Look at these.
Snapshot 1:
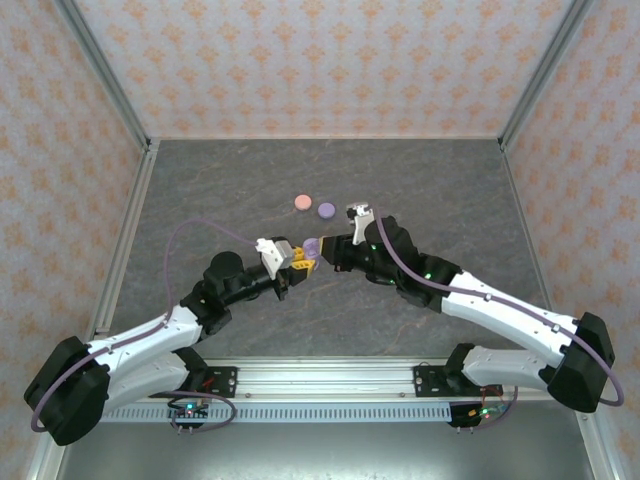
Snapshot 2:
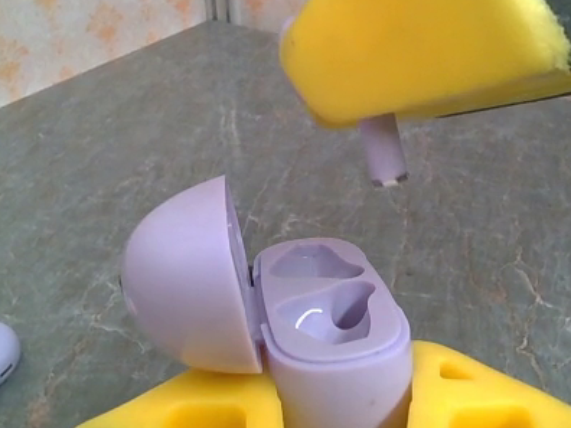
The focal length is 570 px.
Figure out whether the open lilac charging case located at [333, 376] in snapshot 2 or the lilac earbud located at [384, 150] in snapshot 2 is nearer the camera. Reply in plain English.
The open lilac charging case is closer to the camera.
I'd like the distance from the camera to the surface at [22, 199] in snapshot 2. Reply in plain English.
Its depth is about 19.0 inches.
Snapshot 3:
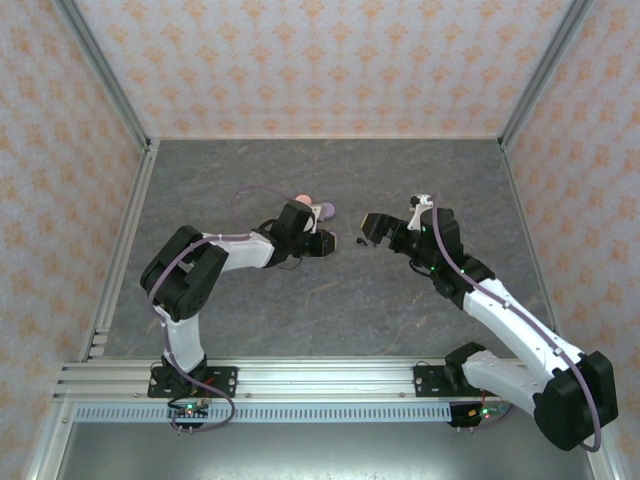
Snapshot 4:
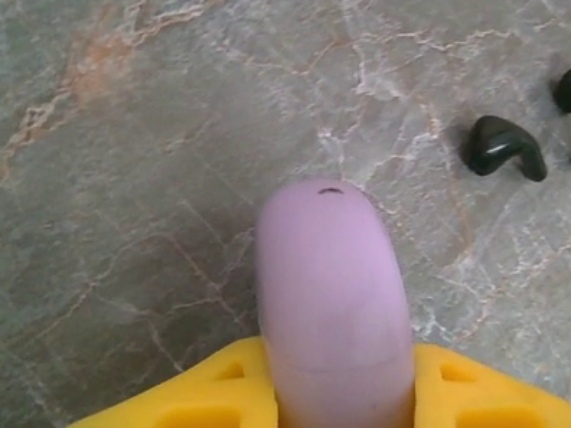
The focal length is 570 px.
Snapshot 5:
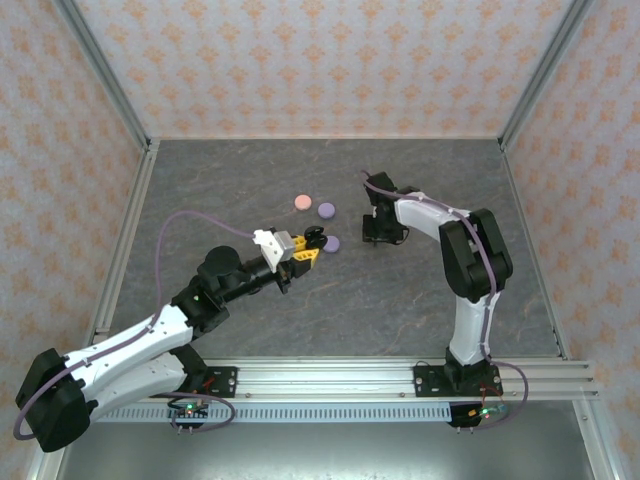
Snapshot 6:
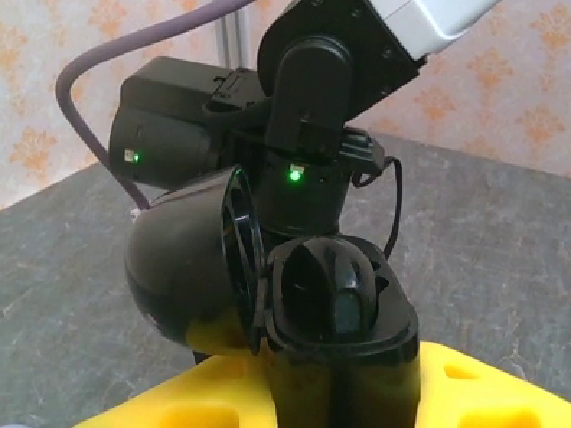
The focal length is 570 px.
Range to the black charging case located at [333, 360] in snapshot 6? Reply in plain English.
2.6 inches, roughly.
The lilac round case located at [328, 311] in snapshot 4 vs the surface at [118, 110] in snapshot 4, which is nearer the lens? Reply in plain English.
The lilac round case located at [328, 311] in snapshot 4 is the nearer one.
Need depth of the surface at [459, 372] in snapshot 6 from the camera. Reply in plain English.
I'd estimate 3.1 inches.
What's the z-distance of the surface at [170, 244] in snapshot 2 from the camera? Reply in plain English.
Estimated at 2.9 inches.
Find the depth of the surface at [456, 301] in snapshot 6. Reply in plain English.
Close to 18.9 inches.
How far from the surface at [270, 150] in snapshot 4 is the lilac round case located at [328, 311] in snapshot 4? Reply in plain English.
Close to 2.4 inches.
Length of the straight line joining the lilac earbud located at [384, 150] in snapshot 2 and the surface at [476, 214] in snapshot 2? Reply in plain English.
I'd say 15.1 inches.
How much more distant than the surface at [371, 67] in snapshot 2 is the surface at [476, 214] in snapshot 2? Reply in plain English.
Around 14.6 inches deeper.
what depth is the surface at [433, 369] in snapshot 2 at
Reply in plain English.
Looks like 3.0 inches.
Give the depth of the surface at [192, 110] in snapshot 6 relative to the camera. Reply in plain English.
11.4 inches, roughly.
